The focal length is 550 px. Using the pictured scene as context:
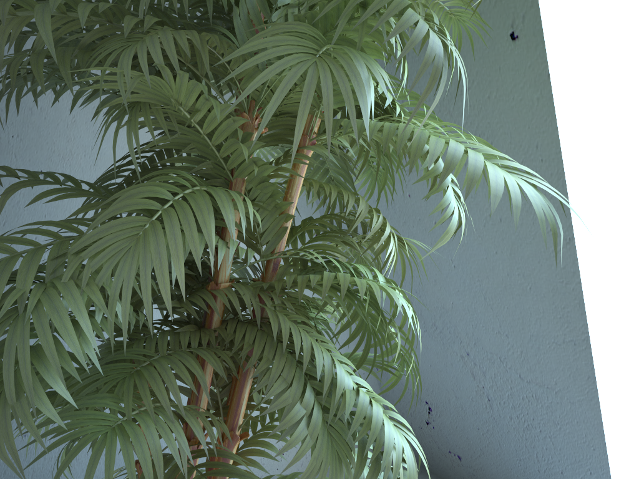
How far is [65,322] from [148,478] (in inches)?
7.4

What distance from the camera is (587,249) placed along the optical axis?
1.56 m

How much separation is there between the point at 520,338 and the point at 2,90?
1.62m

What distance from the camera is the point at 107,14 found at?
665 millimetres

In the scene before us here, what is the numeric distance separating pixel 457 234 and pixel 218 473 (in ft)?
4.09

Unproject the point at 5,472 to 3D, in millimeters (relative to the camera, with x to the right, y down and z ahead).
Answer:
(-970, 721, 1712)

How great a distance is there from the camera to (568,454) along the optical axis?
6.38ft

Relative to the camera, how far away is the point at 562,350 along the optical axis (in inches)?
68.2

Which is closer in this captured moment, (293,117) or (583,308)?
(293,117)

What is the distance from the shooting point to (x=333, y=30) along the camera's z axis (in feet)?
2.28

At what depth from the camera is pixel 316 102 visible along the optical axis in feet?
2.75

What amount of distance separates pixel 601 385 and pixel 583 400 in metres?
0.08

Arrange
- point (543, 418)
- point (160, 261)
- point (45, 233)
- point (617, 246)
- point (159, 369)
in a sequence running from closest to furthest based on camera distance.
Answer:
1. point (160, 261)
2. point (45, 233)
3. point (159, 369)
4. point (617, 246)
5. point (543, 418)

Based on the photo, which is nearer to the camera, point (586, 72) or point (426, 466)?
point (426, 466)

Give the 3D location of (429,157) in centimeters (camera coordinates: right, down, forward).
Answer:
(12, -9, 60)

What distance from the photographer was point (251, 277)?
120cm

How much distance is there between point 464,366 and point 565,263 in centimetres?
73

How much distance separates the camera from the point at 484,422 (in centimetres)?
222

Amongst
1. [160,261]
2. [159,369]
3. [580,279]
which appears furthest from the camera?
[580,279]

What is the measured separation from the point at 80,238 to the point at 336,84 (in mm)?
402

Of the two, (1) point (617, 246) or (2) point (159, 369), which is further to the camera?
(1) point (617, 246)

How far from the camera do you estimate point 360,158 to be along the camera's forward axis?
1171mm

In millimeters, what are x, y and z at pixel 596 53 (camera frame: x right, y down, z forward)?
(734, -493, 1465)
